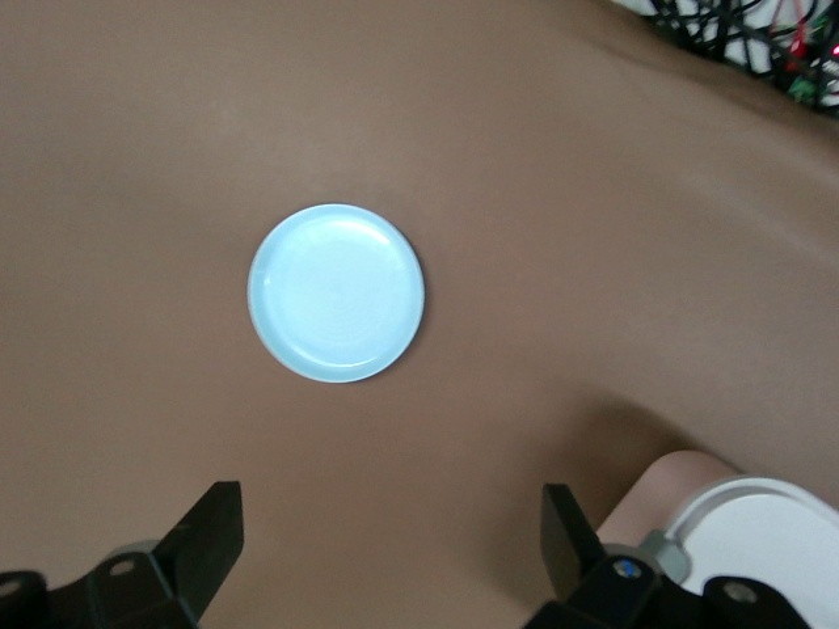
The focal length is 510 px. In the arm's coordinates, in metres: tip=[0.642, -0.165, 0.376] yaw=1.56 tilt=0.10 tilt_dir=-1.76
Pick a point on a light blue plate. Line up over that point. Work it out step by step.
Light blue plate: at (336, 294)
Where the gripper would land: (451, 353)
Offset right in the picture: about -0.121 m
Offset up in the picture: about 0.065 m
Picture right, in the arm's axes = (cos(yaw), sin(yaw)) = (cos(1.56), sin(1.56)) = (0.011, 1.000)
Picture up, in the arm's axes = (-sin(yaw), cos(yaw)) = (-1.000, 0.011)
Move = offset right * picture right + offset up * picture up = -0.121 * (0.011, 1.000) + 0.065 * (-1.000, 0.011) = (-0.066, -0.120) m
Goal = tip + move = (0.642, -0.165) + (-0.066, -0.120) = (0.576, -0.285) m
Distance to move = sqrt((-0.066)^2 + (-0.120)^2) = 0.137 m
Lined up already (within 0.02 m)? 0.137 >= 0.02, so no
